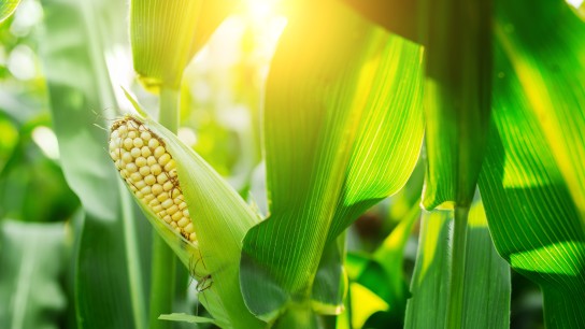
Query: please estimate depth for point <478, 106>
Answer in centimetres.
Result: Depth: 62.0 centimetres.
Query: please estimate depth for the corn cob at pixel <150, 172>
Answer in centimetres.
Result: Depth: 74.1 centimetres.
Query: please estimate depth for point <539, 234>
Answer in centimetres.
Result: Depth: 69.8 centimetres.
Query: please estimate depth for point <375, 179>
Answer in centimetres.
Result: Depth: 68.9 centimetres.
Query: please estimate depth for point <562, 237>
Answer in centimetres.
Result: Depth: 70.0 centimetres.
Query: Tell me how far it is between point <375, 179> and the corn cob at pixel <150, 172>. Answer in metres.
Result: Looks like 0.184 metres.
